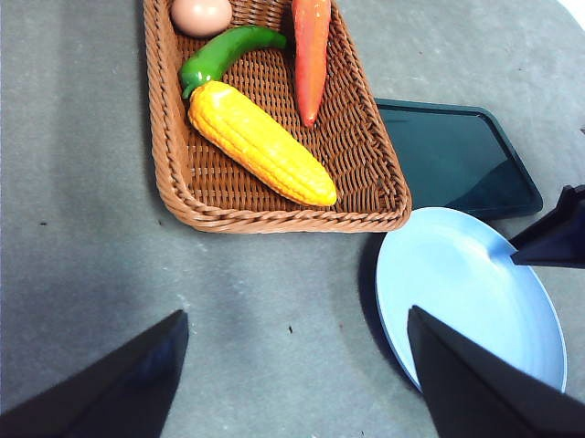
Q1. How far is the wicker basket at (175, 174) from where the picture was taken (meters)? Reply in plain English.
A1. The distance between the lens and the wicker basket at (175, 174) is 0.260 metres.

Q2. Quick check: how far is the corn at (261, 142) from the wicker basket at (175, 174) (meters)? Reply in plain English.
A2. Measured point to point, the corn at (261, 142) and the wicker basket at (175, 174) are 0.082 metres apart.

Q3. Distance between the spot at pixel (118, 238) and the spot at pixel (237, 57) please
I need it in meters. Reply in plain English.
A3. The vector from the spot at pixel (118, 238) to the spot at pixel (237, 57) has a length of 0.206 metres.

